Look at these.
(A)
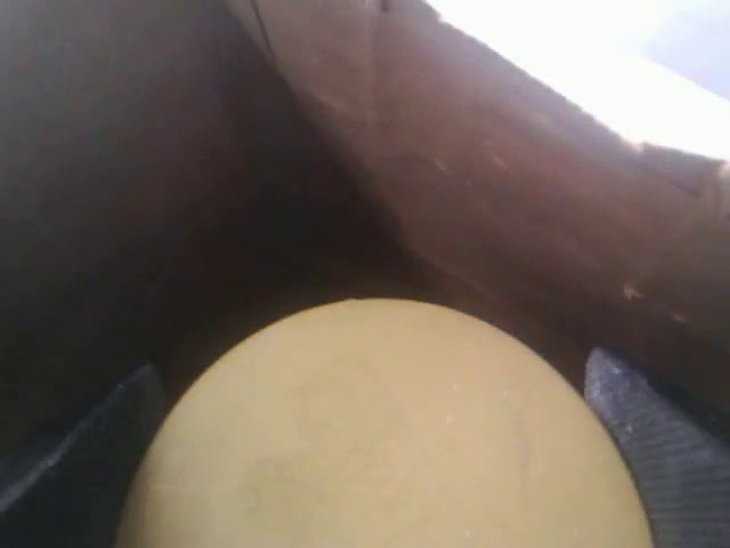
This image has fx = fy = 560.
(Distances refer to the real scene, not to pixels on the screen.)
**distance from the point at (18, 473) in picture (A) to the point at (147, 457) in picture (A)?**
About 22 millimetres.

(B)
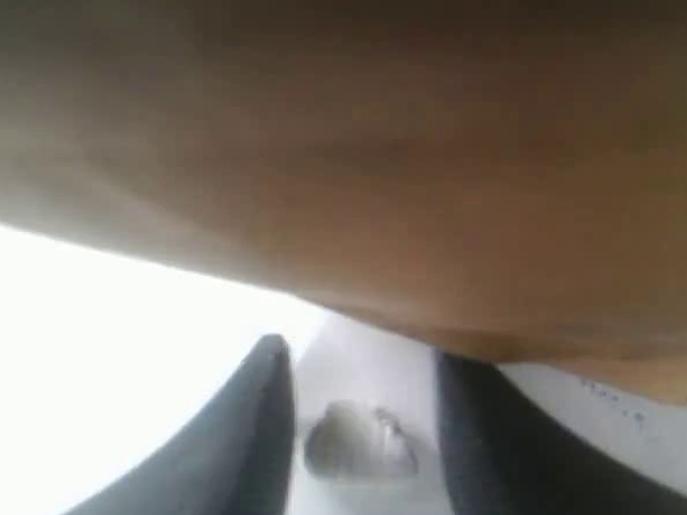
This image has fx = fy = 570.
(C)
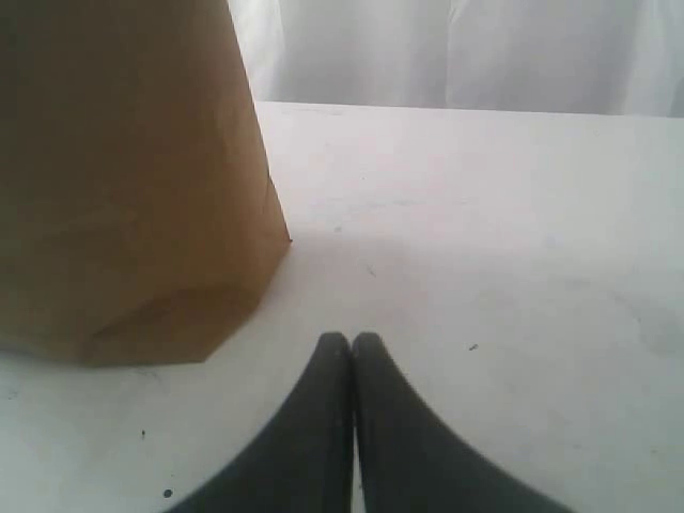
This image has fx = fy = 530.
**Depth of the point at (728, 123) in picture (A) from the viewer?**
About 449 millimetres.

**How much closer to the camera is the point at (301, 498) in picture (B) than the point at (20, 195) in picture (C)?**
109 millimetres.

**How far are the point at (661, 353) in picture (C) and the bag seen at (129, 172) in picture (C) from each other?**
About 330 millimetres.

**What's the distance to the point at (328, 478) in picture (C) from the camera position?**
About 66 millimetres.

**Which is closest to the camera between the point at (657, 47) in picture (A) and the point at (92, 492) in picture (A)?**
The point at (92, 492) in picture (A).

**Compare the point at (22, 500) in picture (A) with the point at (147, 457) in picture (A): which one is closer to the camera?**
The point at (22, 500) in picture (A).

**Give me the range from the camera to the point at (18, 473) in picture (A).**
About 79 millimetres.

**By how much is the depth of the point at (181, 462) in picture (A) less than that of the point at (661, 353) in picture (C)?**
245 millimetres.

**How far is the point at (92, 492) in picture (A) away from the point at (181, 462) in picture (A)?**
About 14 millimetres.

